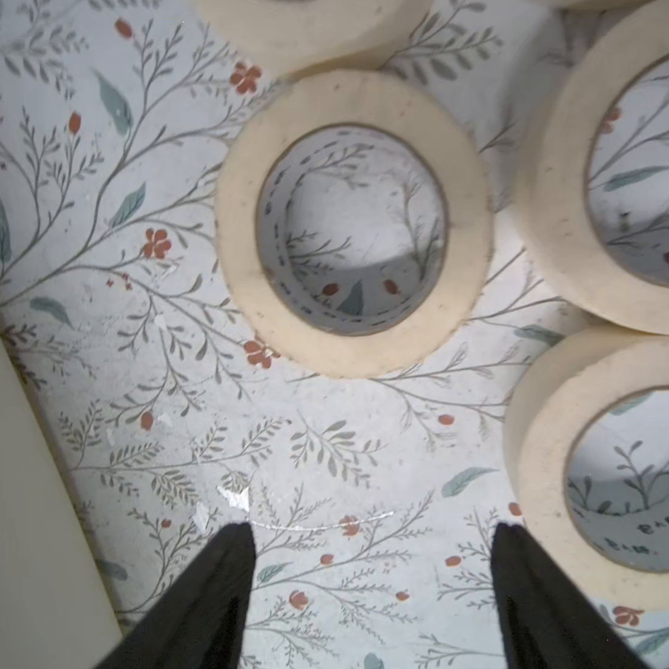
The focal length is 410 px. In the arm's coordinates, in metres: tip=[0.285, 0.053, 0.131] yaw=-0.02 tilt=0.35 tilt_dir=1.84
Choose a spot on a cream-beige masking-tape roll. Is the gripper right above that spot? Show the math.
Cream-beige masking-tape roll: at (658, 453)
Going straight down, the gripper lands at: (402, 386)
Gap right in the picture ≈ 0.133 m
Gap up in the picture ≈ -0.028 m
Picture right, in the arm's axes = (cos(yaw), sin(yaw)) = (cos(-0.02), sin(-0.02)) = (1.000, -0.020)
Picture up, in the arm's axes = (-sin(yaw), cos(yaw)) = (0.020, 1.000)
Move = gap right * picture right + gap up * picture up = 0.133 * (1.000, -0.020) + (-0.028) * (0.020, 1.000) = (0.132, -0.031) m
Target = tip + move = (0.285, 0.053) + (0.132, -0.031) = (0.417, 0.022) m
Length of the move = sqrt(0.132^2 + (-0.031)^2) = 0.136 m
Lined up (within 0.02 m)? 0.136 >= 0.02, so no
